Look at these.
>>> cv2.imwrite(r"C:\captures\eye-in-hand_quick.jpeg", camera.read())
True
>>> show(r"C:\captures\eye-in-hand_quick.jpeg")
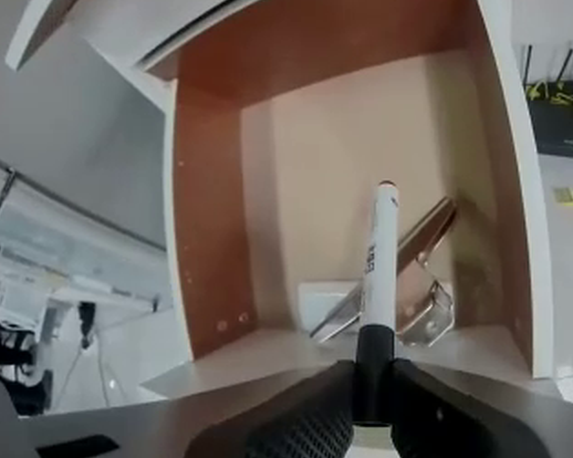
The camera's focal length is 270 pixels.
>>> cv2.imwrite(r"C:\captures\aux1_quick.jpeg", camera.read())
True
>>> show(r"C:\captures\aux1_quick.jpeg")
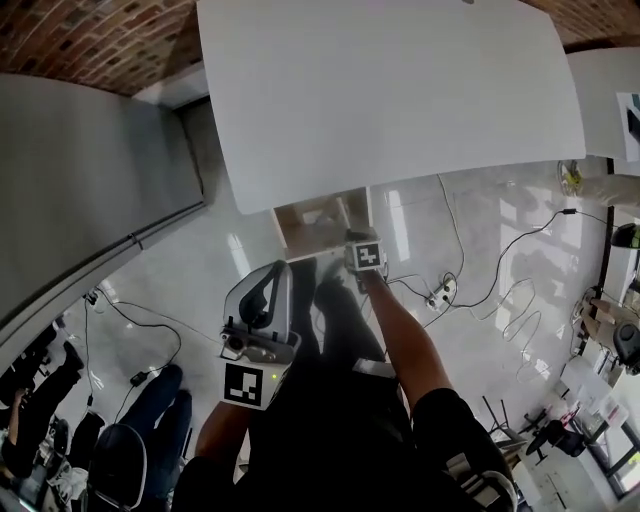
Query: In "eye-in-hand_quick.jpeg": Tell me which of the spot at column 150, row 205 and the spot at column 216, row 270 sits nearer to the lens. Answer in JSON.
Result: {"value": "spot at column 216, row 270"}
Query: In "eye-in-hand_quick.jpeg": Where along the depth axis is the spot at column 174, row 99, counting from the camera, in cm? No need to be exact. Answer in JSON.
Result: {"value_cm": 26}
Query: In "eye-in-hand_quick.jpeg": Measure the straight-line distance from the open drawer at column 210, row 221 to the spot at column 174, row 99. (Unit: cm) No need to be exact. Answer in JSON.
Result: {"value_cm": 12}
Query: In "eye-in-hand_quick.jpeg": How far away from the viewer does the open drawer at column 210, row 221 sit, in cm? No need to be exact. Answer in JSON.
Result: {"value_cm": 29}
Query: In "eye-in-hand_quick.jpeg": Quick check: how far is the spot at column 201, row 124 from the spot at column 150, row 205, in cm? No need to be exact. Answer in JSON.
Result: {"value_cm": 46}
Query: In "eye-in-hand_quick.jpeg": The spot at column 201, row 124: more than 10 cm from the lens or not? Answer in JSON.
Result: {"value": true}
